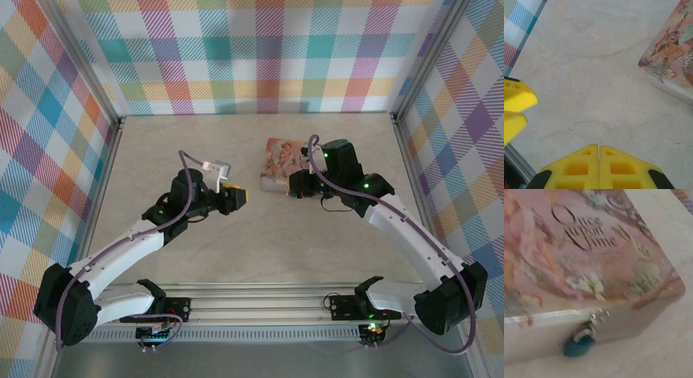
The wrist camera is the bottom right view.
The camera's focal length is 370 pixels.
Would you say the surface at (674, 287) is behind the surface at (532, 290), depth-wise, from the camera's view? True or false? True
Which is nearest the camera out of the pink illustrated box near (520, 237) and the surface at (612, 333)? I'd say the pink illustrated box near (520, 237).
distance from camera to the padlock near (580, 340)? Somewhere near 13.5 inches.
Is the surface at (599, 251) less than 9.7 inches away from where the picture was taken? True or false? False
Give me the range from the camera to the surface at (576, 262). It's about 13.5 inches away.
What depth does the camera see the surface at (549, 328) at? 11.9 inches.
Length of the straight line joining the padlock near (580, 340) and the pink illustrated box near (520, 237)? Close to 4.2 inches.
